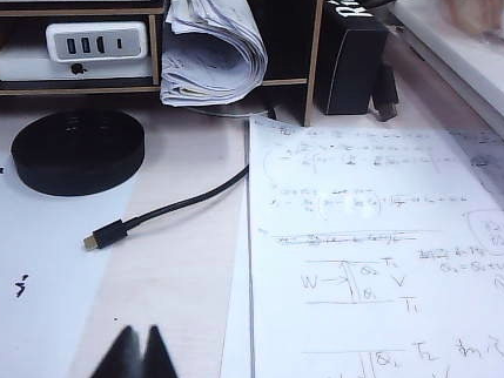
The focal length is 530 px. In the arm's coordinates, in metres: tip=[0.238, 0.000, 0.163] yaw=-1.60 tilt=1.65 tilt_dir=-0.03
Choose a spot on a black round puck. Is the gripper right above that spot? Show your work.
Black round puck: pixel (79, 150)
Spot straight below the gripper: below the image
Offset right in the image: about -0.087 m
Offset up in the image: about 0.282 m
Image right, in the arm's axes = (cos(yaw), sin(yaw)) = (cos(-1.60), sin(-1.60)) = (-0.029, -1.000)
Image up, in the arm's axes = (-sin(yaw), cos(yaw)) = (1.000, -0.029)
Move = offset right * image right + offset up * image up = -0.087 * (-0.029, -1.000) + 0.282 * (1.000, -0.029) = (0.285, 0.079) m
Goal = tip + move = (0.238, 0.000) + (0.285, 0.079) = (0.523, 0.079) m
Distance to move = sqrt(0.285^2 + 0.079^2) = 0.296 m
Lined up (within 0.02 m)? 0.296 >= 0.02, so no
